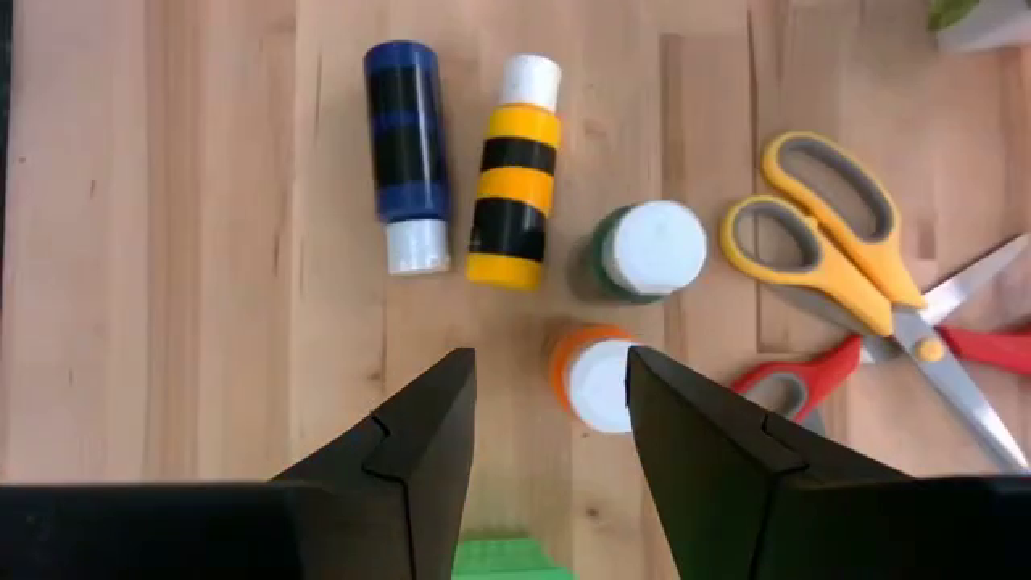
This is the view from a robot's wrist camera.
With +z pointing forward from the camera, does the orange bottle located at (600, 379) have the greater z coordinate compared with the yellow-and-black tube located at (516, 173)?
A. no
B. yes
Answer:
A
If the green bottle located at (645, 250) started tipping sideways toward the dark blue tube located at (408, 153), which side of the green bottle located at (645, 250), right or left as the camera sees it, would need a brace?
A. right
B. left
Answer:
B
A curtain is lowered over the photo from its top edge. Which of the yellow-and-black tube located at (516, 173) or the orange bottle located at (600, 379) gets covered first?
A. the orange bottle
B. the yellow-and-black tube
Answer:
B
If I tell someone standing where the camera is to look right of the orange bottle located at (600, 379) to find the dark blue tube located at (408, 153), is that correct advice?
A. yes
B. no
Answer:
B
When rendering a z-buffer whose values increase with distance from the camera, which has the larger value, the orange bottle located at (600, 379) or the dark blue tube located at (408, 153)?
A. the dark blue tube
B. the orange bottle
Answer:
A
